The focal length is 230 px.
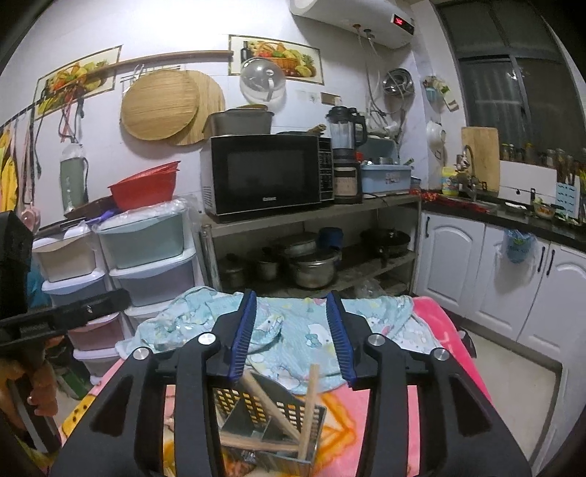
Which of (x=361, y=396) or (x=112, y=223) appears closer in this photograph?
(x=361, y=396)

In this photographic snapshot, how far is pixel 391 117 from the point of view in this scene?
1375 mm

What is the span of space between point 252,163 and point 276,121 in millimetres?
527

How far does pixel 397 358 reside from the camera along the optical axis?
6.6cm

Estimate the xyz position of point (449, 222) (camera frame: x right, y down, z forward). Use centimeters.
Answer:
(89.3, -10.7, 103.9)

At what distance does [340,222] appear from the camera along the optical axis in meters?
1.39

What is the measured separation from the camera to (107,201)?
614 millimetres

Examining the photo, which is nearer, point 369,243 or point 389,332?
point 389,332

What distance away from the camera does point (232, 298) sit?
0.57m

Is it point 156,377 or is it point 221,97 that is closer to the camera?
point 156,377

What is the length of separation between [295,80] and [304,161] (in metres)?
0.69

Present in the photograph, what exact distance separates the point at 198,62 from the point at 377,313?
51.13 inches

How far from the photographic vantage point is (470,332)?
0.96m

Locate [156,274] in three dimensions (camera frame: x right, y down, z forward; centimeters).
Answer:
(-44.0, 10.9, 64.0)

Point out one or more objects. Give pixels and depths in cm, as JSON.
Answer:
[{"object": "dark metal holed basket", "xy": [249, 421], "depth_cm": 24.3}, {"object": "pink blanket", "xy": [436, 330], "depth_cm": 42.7}]

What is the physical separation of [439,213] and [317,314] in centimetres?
101.2

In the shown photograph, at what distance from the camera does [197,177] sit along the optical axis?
952 millimetres

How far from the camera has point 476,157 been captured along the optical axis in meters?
1.12
